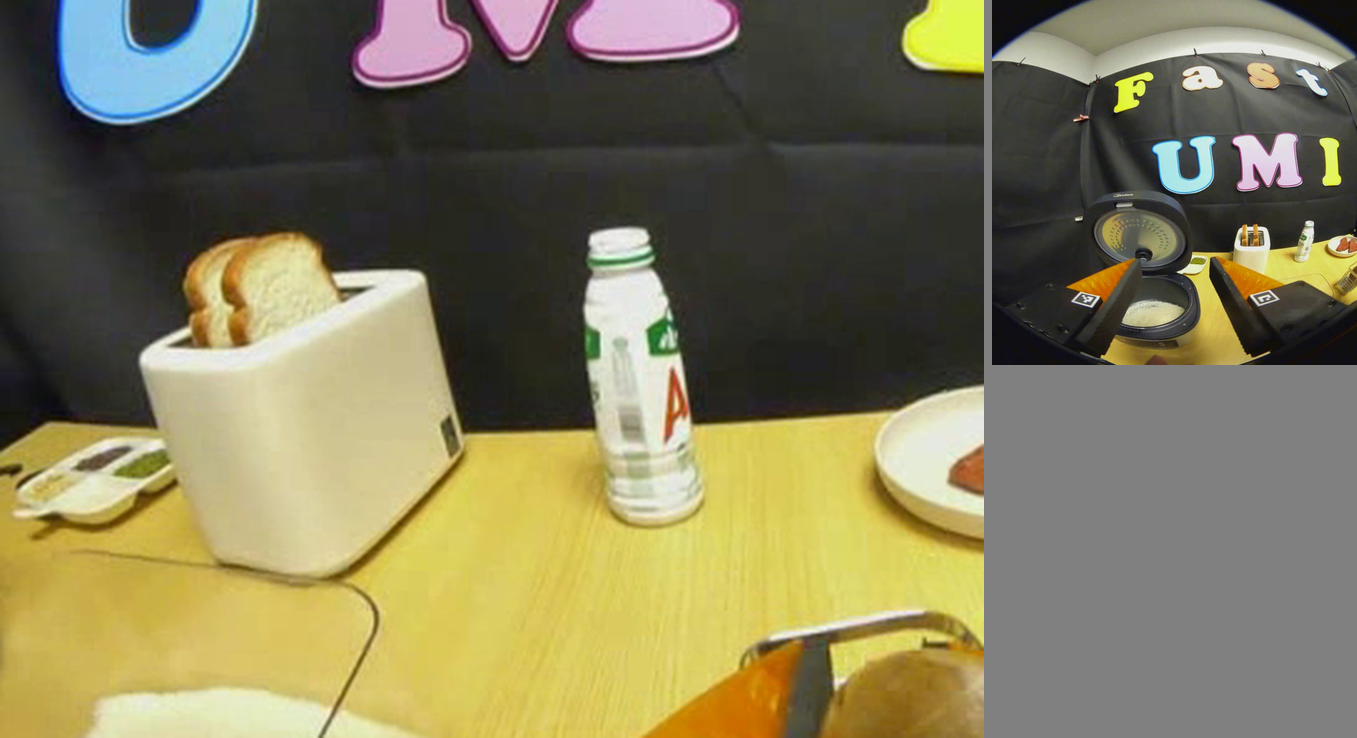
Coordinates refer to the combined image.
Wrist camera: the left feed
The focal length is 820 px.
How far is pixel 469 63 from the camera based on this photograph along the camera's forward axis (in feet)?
2.328

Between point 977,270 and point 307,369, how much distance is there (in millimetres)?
617

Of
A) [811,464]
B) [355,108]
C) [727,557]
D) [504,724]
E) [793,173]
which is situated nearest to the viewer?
[504,724]

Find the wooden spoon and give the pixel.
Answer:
(980, 721)

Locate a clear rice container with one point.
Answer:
[195,721]

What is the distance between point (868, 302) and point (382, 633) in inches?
21.91

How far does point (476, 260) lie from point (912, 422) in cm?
43.6

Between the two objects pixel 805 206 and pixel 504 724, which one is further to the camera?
pixel 805 206

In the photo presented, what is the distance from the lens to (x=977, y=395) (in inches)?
20.61

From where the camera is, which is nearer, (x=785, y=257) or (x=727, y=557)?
(x=727, y=557)

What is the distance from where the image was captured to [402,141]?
0.748 m

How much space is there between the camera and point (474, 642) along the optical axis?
1.412 feet

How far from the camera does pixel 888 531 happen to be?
16.97 inches

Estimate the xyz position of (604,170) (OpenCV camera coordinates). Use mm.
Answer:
(97, -204, 715)

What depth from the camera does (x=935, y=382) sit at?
2.337 ft

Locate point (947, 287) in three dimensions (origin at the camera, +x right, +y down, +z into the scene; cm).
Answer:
(43.7, -8.7, 67.7)

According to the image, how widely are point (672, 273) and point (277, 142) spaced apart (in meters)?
0.430

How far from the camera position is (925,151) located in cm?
63.7

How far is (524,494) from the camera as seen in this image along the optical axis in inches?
23.68
